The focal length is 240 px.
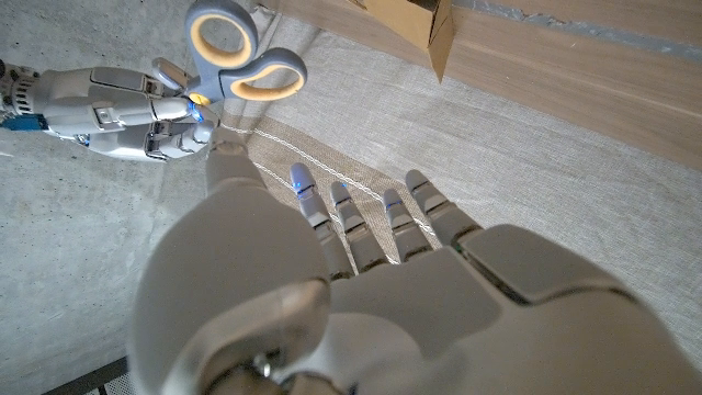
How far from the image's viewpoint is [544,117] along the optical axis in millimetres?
434

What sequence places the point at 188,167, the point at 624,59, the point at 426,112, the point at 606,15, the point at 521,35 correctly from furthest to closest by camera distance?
the point at 188,167 → the point at 426,112 → the point at 521,35 → the point at 624,59 → the point at 606,15

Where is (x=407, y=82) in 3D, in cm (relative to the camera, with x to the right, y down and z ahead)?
(14.2, -25.6, 56.2)

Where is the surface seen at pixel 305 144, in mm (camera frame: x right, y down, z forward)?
(-120, -163, 728)

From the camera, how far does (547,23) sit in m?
0.226

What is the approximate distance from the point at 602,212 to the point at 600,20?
33.1cm

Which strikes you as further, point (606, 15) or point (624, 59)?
point (624, 59)

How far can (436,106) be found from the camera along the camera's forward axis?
53.2cm

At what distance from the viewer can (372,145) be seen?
613 millimetres

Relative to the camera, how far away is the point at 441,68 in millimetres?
323

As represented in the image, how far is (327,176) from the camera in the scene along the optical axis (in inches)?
27.11

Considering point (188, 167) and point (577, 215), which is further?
point (188, 167)

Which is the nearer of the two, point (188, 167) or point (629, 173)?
point (629, 173)

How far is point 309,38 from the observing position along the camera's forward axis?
2.327 ft

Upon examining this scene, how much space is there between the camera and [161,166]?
2.841ft

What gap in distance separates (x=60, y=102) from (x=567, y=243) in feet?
2.288

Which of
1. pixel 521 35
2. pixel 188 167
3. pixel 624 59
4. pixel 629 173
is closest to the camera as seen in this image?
pixel 624 59

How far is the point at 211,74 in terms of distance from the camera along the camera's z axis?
21.5 cm

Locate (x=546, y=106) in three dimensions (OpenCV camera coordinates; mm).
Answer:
(333, -147, 404)

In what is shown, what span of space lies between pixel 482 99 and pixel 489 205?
194 mm

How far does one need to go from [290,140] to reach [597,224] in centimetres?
72.0

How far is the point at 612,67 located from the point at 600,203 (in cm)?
25.5

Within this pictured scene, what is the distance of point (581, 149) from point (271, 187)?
75.8cm
